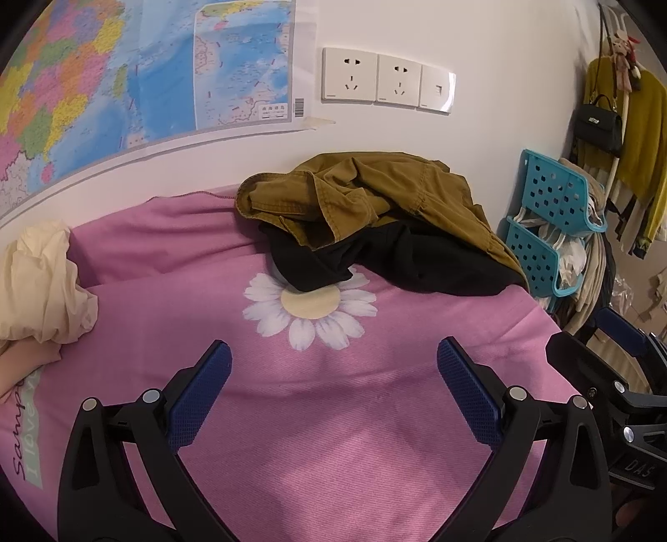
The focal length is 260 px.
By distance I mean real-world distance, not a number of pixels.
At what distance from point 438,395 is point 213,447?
190 millimetres

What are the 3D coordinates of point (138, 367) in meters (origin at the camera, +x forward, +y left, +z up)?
(0.197, 0.205, -0.105)

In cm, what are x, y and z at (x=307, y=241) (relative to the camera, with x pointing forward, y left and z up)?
(29.8, 3.1, 3.1)

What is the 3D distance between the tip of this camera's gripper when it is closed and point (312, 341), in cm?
10.8

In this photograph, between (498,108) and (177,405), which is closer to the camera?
(177,405)

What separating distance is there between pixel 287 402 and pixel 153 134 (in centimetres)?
43.8

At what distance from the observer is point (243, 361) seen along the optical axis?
0.209 meters

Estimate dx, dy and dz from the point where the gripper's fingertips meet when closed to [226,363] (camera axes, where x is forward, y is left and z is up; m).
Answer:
(-0.028, 0.048, -0.008)

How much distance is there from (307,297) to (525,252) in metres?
0.673

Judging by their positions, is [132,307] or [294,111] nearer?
[132,307]

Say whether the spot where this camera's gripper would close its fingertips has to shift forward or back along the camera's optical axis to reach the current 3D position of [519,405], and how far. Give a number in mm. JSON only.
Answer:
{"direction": "back", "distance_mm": 72}

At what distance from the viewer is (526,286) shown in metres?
0.288

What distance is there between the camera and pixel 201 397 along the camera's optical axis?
7.7cm

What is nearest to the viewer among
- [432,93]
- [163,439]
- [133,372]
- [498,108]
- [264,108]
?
[163,439]

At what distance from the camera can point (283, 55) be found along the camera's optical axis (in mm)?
258

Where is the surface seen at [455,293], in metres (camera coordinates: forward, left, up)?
(0.280, -0.144, -0.030)

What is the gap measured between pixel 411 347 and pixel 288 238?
0.183 metres

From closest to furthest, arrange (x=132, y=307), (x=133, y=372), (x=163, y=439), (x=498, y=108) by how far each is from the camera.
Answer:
(x=163, y=439) → (x=133, y=372) → (x=132, y=307) → (x=498, y=108)

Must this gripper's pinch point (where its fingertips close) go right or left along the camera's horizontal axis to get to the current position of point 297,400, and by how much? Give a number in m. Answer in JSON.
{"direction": "left", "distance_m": 0.029}

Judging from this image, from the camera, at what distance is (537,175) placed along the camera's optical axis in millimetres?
490

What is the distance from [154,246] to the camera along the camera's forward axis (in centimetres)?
32.9

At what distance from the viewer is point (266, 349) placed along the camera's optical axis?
0.221m

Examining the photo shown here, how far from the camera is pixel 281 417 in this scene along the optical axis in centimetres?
17.3

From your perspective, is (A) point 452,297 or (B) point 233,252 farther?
(B) point 233,252

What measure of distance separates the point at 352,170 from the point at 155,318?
316 mm

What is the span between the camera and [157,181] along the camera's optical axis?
324 mm

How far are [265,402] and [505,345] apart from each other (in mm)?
238
